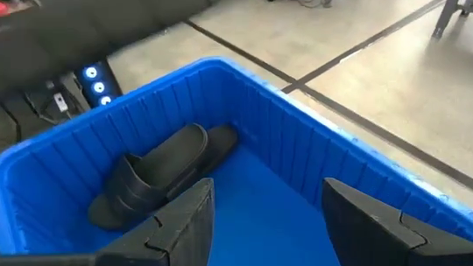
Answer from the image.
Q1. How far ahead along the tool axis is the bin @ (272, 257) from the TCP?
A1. 300mm.

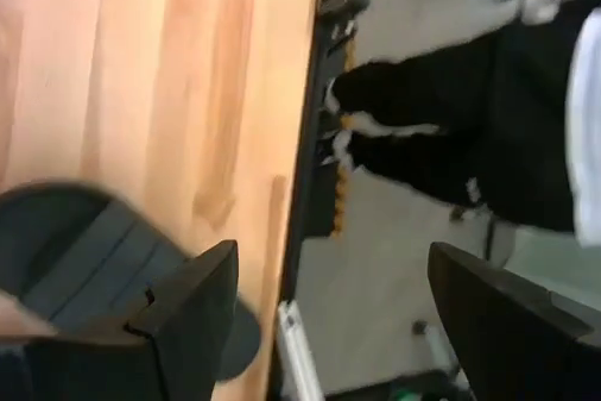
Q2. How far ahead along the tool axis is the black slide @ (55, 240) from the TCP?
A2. 139mm.

